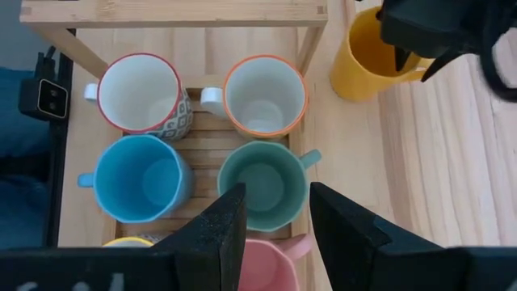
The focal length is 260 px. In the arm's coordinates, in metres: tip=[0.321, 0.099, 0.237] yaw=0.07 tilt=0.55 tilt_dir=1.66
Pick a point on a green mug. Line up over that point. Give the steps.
Green mug: pixel (260, 182)
Where the gripper would land: (267, 197)
Gap right in the image ~ -0.009 m
Gap up in the image ~ 0.020 m
Image right, in the arm's axes = (cos(yaw), sin(yaw)) = (cos(0.07), sin(0.07)) = (0.998, 0.070)
Image up, in the arm's axes = (-sin(yaw), cos(yaw)) = (-0.070, 0.998)
Move = gap right * image right + gap up * image up = -0.009 * (0.998, 0.070) + 0.020 * (-0.070, 0.998) = (-0.010, 0.019) m
New position = tip + move = (0.321, 0.099) + (-0.010, 0.019) = (0.311, 0.118) m
Distance to move = sqrt((-0.010)**2 + 0.019**2) = 0.021 m
Lined up before moving (within 0.02 m)? 0.021 >= 0.02, so no
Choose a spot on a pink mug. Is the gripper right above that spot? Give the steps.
Pink mug: pixel (271, 263)
Where the gripper would land: (267, 197)
Gap right in the image ~ 0.005 m
Gap up in the image ~ -0.082 m
Image right, in the arm's axes = (cos(yaw), sin(yaw)) = (cos(0.07), sin(0.07)) = (0.998, 0.070)
Image up, in the arm's axes = (-sin(yaw), cos(yaw)) = (-0.070, 0.998)
Move = gap right * image right + gap up * image up = 0.005 * (0.998, 0.070) + (-0.082) * (-0.070, 0.998) = (0.011, -0.081) m
New position = tip + move = (0.321, 0.099) + (0.011, -0.081) = (0.332, 0.018) m
Distance to move = sqrt(0.011**2 + (-0.081)**2) = 0.082 m
Lined up (within 0.02 m)? 0.082 >= 0.02, so no
